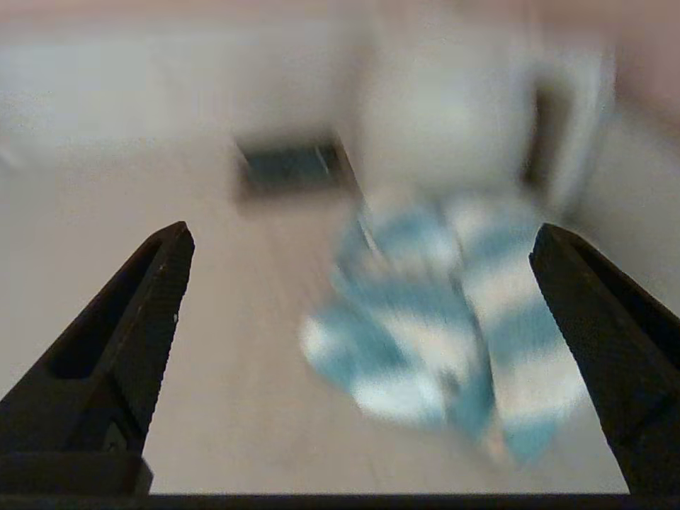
**Question:** Given point (278,275) and point (299,104), return the one closer to the camera.
**Answer:** Point (278,275).

**Question:** From where the camera stands, is point (183,161) or point (594,69) closer?
**Answer:** Point (594,69).

**Question:** Estimate depth: point (319,419). Use cm.
**Answer:** 32.1 cm.

**Question:** Looking at this photo, what's the depth of point (212,415)? Use cm.
**Answer:** 32.6 cm.

**Question:** Could you tell me how far apart point (212,415) and point (278,275) really are? Use cm.
**Answer:** 14.5 cm.

**Question:** how far away is point (487,127) from the camera in this shot
Use cm.
**Answer:** 34.2 cm.

